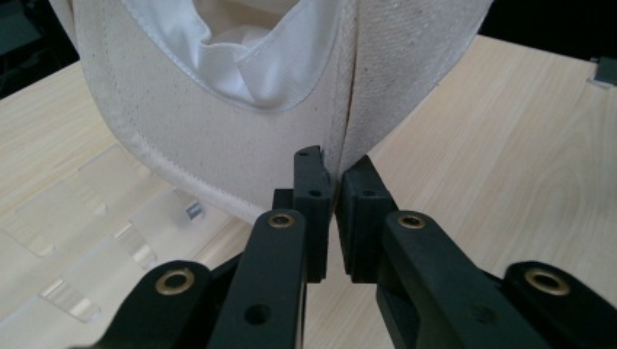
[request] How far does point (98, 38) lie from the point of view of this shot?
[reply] 6.7 inches
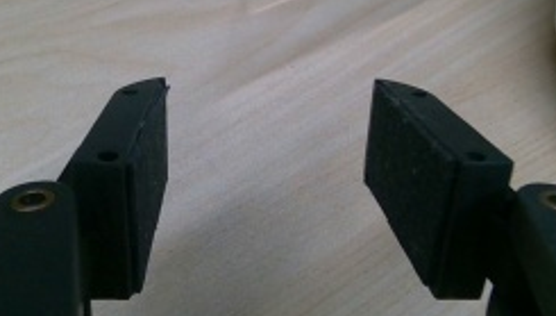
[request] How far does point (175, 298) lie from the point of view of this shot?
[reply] 4.7 inches
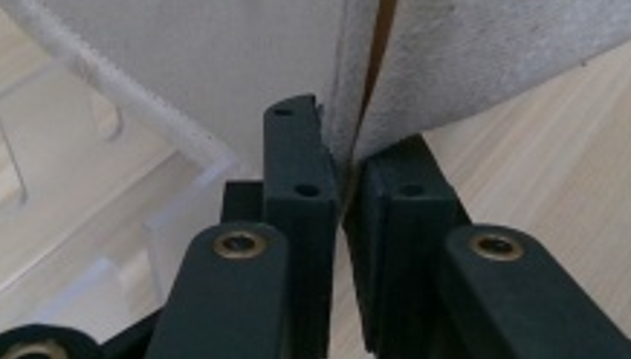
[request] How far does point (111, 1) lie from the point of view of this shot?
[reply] 7.0 inches
